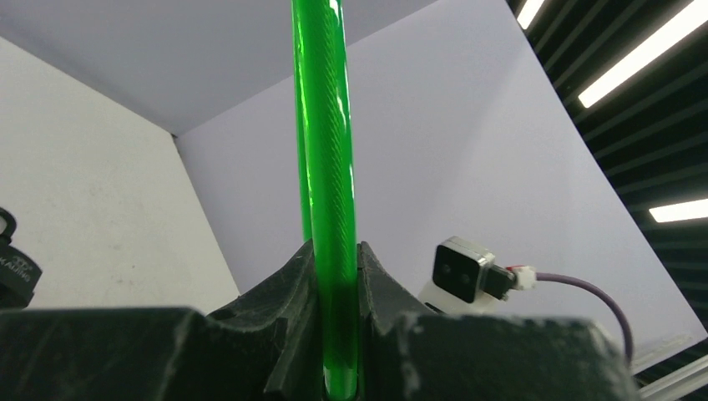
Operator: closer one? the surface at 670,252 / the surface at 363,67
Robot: The surface at 363,67.
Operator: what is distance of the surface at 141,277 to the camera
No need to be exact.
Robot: 53 centimetres.
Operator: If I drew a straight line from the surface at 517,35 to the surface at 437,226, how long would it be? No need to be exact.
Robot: 55 centimetres.
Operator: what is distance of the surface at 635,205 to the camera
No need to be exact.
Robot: 262 centimetres.
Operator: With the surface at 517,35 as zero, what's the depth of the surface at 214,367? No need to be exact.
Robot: -90 centimetres.
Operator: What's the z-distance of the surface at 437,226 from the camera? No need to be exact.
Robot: 89 centimetres.
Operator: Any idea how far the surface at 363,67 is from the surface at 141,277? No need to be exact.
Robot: 71 centimetres.
